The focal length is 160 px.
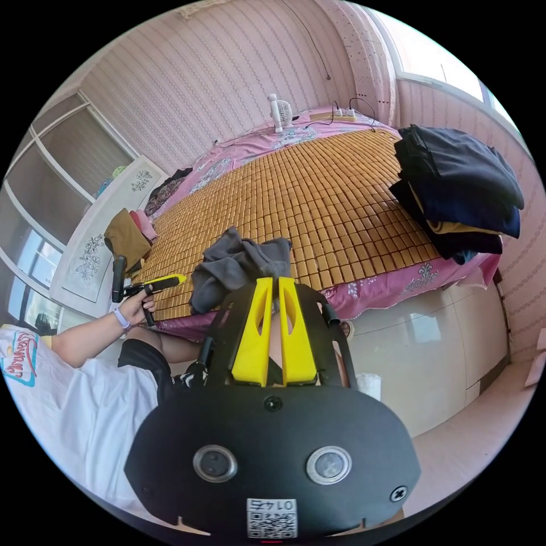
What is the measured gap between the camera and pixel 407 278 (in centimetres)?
26.6

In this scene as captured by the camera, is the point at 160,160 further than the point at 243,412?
Yes

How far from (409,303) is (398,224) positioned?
52.5cm

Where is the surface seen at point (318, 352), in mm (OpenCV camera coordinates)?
(20, 33, 65)

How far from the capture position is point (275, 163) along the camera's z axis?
23.44 inches

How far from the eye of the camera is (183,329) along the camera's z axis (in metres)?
0.462

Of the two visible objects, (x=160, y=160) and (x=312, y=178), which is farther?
(x=160, y=160)

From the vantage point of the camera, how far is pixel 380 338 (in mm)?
585

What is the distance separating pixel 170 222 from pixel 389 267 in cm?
96.1

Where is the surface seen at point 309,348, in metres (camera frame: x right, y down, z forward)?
(0.016, 0.032, 0.067)

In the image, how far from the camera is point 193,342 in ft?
2.101

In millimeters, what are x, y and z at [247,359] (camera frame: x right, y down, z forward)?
(-11, 35, 63)

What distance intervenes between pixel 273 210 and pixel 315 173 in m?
0.215

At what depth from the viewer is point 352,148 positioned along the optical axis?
0.472 metres

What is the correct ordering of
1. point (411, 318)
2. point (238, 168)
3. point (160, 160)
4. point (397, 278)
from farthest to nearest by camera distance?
point (160, 160) → point (238, 168) → point (411, 318) → point (397, 278)

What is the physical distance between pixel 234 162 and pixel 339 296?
929mm

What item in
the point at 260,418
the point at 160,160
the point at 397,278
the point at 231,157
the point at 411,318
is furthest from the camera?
the point at 160,160

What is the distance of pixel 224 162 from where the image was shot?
0.873 m

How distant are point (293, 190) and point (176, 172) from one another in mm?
1476

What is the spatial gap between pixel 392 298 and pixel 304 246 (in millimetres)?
266

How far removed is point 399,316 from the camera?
1.922 feet

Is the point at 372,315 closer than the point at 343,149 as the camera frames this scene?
No

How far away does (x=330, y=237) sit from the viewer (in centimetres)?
34.1
